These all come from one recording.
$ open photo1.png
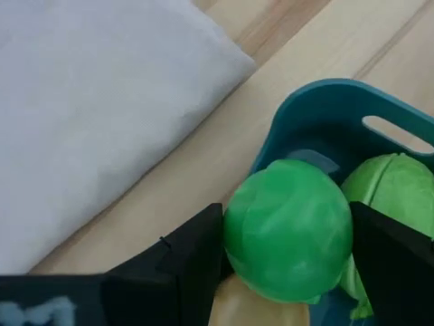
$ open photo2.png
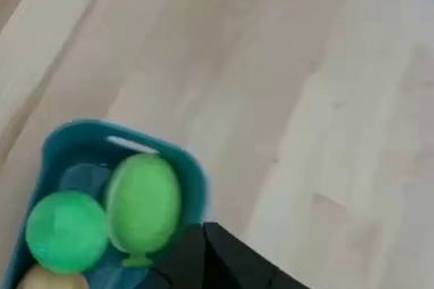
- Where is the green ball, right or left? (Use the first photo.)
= right
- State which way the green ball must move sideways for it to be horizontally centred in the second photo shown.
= right
